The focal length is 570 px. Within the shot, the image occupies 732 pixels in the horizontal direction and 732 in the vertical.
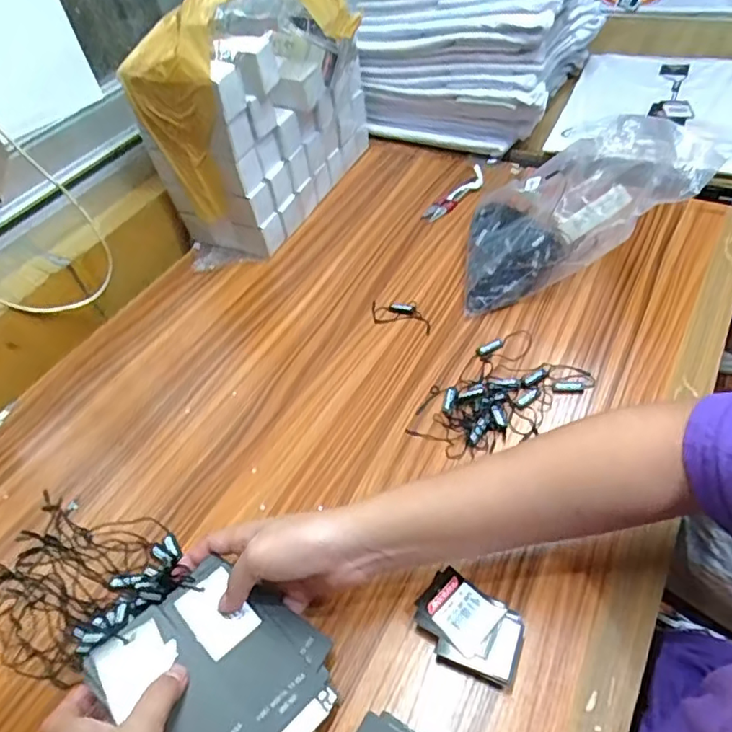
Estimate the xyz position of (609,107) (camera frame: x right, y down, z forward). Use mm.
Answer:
(386, -411, 875)

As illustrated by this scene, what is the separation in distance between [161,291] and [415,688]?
0.515 metres

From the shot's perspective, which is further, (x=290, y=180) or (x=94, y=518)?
(x=290, y=180)

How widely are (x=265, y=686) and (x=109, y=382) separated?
1.182 feet

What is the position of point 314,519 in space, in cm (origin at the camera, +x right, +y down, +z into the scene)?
(-3.2, 9.8, 37.2)

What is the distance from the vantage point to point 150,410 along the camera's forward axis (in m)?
0.571

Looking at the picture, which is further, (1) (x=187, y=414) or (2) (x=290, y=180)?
(2) (x=290, y=180)

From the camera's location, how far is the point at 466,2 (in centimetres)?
66.2

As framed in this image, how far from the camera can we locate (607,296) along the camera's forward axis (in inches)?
23.50

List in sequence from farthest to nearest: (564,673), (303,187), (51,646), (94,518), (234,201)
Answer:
(303,187) → (234,201) → (94,518) → (51,646) → (564,673)

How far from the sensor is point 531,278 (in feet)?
1.940

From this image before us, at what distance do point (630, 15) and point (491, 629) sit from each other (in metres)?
1.096

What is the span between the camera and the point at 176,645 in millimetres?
375

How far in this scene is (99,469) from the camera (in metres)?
0.536

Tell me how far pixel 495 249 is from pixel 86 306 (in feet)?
1.549

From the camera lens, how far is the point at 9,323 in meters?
0.599

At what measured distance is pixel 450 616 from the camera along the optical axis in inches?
15.58

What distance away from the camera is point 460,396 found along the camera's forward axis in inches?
20.86

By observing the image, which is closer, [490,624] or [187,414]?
[490,624]

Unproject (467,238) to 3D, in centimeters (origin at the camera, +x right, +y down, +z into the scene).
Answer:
(12.1, -15.1, 66.2)

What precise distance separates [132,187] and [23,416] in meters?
0.293

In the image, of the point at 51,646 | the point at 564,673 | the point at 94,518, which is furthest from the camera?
the point at 94,518

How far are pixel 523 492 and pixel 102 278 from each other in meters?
0.549
